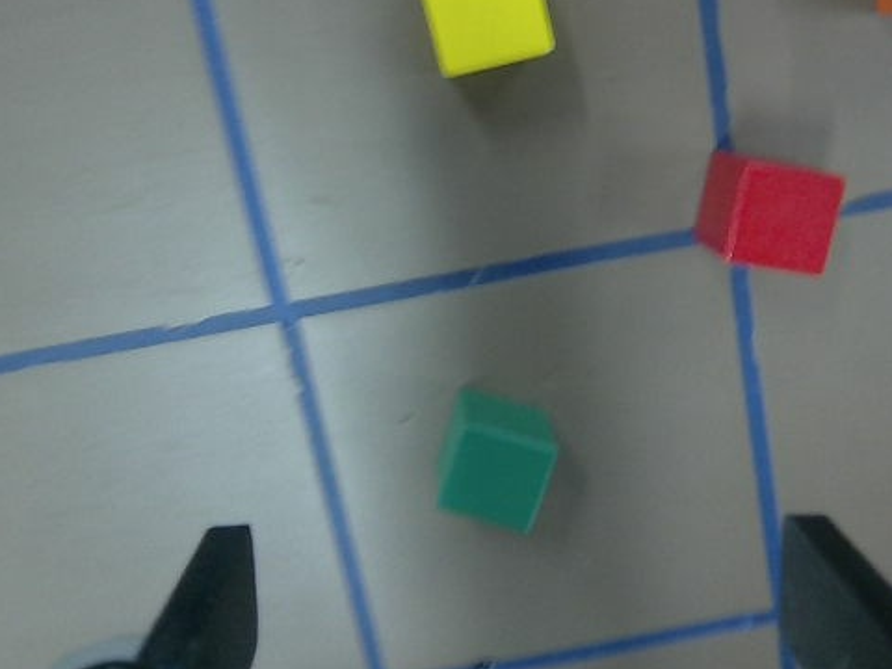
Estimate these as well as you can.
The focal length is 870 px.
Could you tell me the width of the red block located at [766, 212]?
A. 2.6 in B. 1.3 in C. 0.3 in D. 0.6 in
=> A
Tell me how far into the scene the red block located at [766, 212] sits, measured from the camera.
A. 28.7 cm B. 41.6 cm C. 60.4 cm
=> B
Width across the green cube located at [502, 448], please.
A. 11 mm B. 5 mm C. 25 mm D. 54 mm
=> D
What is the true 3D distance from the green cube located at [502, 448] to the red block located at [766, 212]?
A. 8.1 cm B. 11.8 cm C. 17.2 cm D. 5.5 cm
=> C
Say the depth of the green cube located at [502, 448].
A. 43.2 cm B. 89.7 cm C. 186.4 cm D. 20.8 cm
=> A
